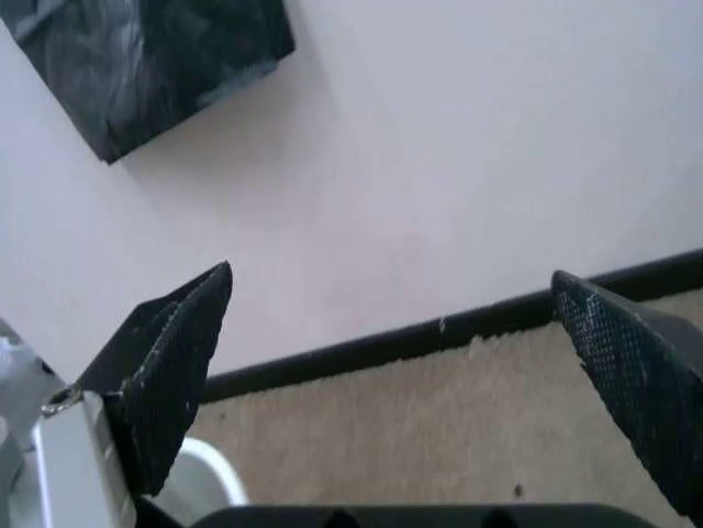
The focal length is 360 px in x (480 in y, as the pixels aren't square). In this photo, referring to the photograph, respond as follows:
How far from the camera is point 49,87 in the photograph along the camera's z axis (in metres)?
0.416

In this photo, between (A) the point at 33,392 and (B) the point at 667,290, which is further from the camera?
(A) the point at 33,392

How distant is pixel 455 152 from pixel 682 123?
0.816 feet

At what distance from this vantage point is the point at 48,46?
39.1 cm

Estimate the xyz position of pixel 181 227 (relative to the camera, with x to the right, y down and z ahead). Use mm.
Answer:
(-250, -42, 535)

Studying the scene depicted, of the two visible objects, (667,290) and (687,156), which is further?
(667,290)

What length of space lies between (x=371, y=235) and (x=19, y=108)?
489 millimetres

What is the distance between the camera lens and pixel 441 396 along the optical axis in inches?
21.72

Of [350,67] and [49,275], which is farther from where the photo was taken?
[49,275]

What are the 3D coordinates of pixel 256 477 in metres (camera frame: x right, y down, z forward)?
(-0.152, 0.266, 0.591)

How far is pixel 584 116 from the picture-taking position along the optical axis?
0.404 metres

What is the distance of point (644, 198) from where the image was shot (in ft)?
1.451

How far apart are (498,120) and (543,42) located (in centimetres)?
7.2

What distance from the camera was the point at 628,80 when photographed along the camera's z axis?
382 millimetres

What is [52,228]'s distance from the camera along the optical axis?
1.837ft

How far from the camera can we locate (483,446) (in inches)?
19.07

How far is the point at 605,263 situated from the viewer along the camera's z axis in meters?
0.493

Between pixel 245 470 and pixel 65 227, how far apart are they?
41.3 centimetres

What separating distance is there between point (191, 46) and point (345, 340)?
402mm

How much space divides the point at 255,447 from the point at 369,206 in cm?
38.5

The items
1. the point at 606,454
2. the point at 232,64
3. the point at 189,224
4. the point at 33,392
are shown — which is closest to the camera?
the point at 232,64

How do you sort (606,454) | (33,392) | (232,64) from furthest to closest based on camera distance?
1. (33,392)
2. (606,454)
3. (232,64)

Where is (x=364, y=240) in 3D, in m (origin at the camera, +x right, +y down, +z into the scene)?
(0.024, -0.026, 0.514)
